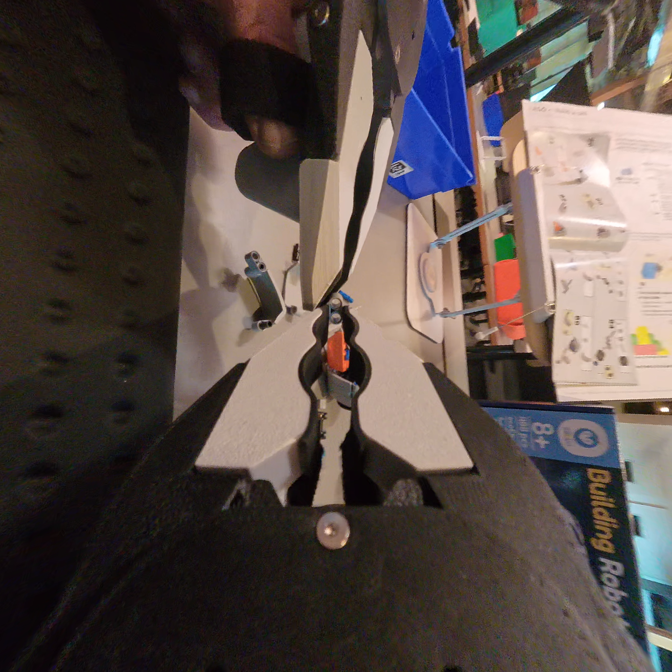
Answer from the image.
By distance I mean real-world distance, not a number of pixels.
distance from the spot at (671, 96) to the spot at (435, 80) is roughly 825.9 centimetres
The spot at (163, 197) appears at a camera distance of 15.3 centimetres.
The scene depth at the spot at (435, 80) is 46.1 centimetres.
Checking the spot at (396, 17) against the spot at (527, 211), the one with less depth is the spot at (396, 17).
